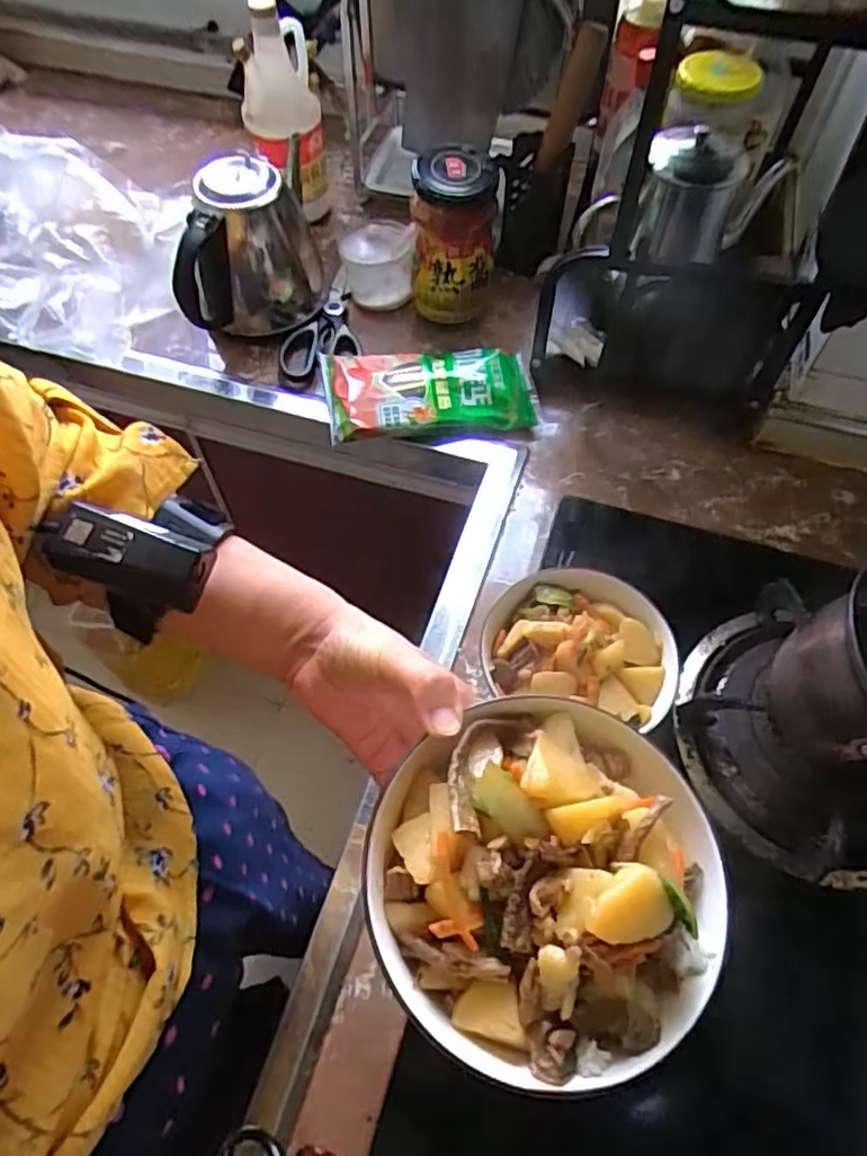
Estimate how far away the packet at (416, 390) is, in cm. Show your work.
Edges: (326, 401), (530, 388)
Physical span ≈ 20.7 cm
Apparent span = √((530 − 326)² + (401 − 388)²) = 204 px
Focal length ≈ 690 px
Distance from the camera = focal length × physical span / apparent span = 690 × 20.7 / 204 = 70.0 cm
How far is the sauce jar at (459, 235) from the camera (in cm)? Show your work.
Edges: (456, 146), (450, 325)
Physical span ≈ 18.1 cm
Apparent span = √((456 − 450)² + (325 − 146)²) = 179 px
Distance from the camera = focal length × physical span / apparent span = 690 × 18.1 / 179 = 69.8 cm
